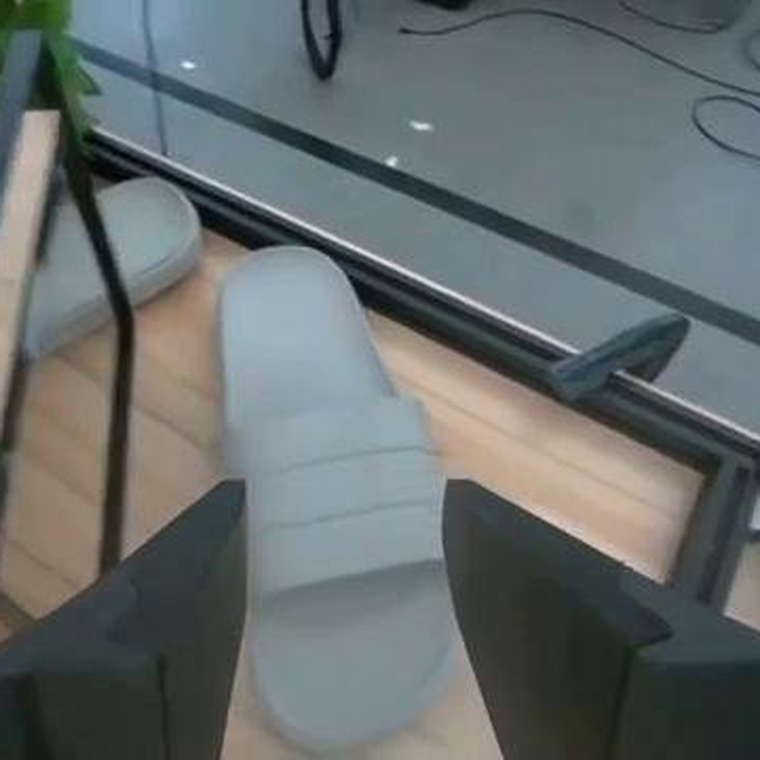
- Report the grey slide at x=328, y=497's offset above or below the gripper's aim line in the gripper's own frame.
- You'd move 8.3cm down.
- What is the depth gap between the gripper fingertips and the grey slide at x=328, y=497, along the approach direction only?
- 14.7cm ahead.
